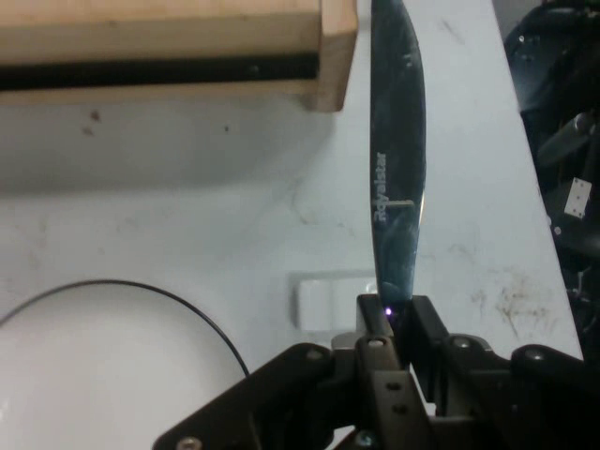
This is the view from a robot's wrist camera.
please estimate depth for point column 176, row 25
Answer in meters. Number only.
0.251
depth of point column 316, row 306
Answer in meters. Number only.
0.328
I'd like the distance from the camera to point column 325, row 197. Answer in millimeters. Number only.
353
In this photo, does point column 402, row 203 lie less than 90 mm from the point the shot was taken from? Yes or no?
no
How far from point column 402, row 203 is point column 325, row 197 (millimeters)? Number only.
175
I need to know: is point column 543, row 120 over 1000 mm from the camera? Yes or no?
no
